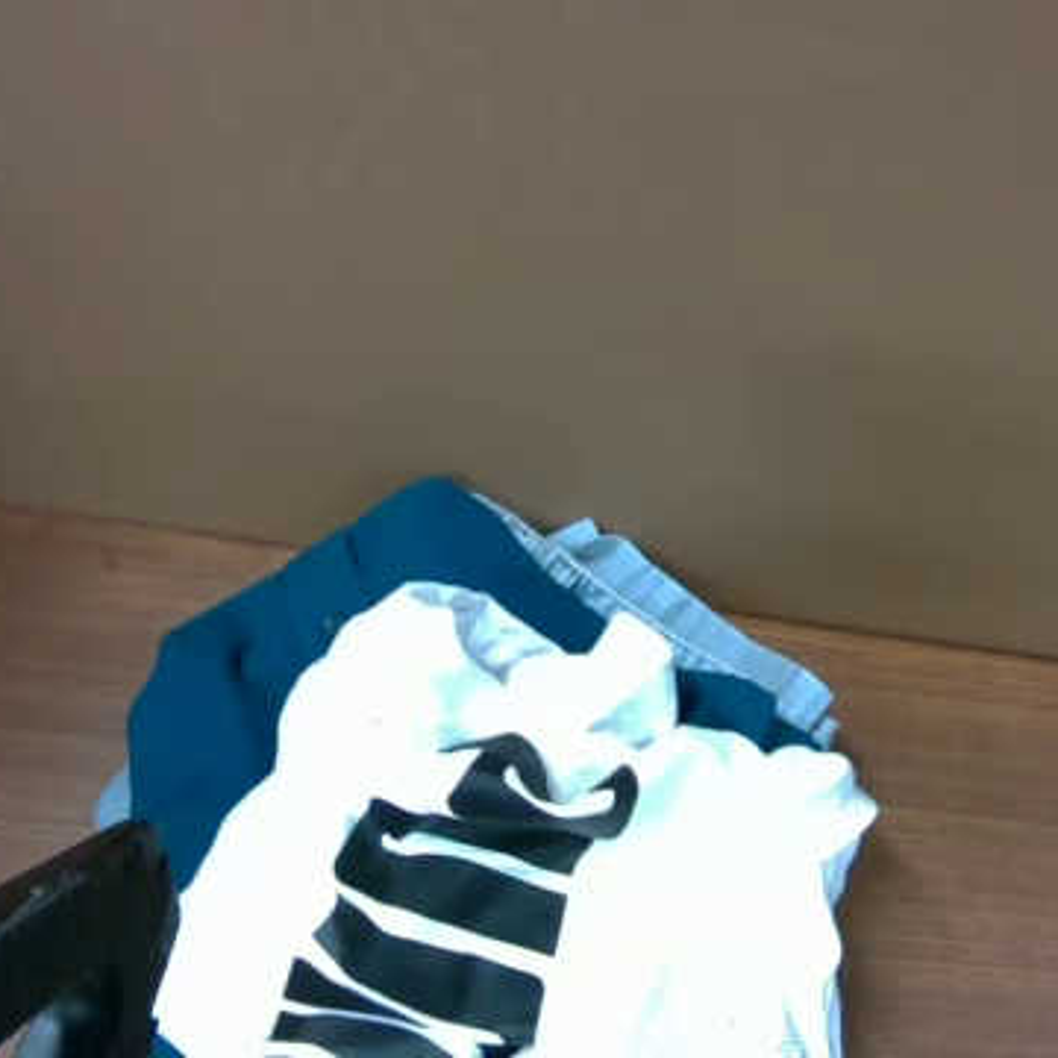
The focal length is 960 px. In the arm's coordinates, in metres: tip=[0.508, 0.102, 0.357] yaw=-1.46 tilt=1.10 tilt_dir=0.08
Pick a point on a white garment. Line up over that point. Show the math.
White garment: at (553, 891)
Going straight down, the gripper lands: below the image
Offset right in the image ≈ -0.014 m
Offset up in the image ≈ 0.068 m
Image right, in the arm's axes = (cos(yaw), sin(yaw)) = (cos(-1.46), sin(-1.46)) = (0.111, -0.994)
Image up, in the arm's axes = (-sin(yaw), cos(yaw)) = (0.994, 0.111)
Move = offset right × image right + offset up × image up = -0.014 × (0.111, -0.994) + 0.068 × (0.994, 0.111) = (0.066, 0.021) m
Goal = tip + move = (0.508, 0.102) + (0.066, 0.021) = (0.574, 0.123) m
Length of the move = √(0.066² + 0.021²) = 0.069 m
Lined up already (within 0.02 m)? 0.069 ≥ 0.02, so no
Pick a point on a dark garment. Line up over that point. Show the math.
Dark garment: at (427, 539)
Going straight down, the gripper lands: below the image
Offset right in the image ≈ -0.078 m
Offset up in the image ≈ 0.218 m
Image right, in the arm's axes = (cos(yaw), sin(yaw)) = (cos(-1.46), sin(-1.46)) = (0.111, -0.994)
Image up, in the arm's axes = (-sin(yaw), cos(yaw)) = (0.994, 0.111)
Move = offset right × image right + offset up × image up = -0.078 × (0.111, -0.994) + 0.218 × (0.994, 0.111) = (0.208, 0.102) m
Goal = tip + move = (0.508, 0.102) + (0.208, 0.102) = (0.716, 0.204) m
Length of the move = √(0.208² + 0.102²) = 0.232 m
Lined up already (within 0.02 m)? 0.232 ≥ 0.02, so no
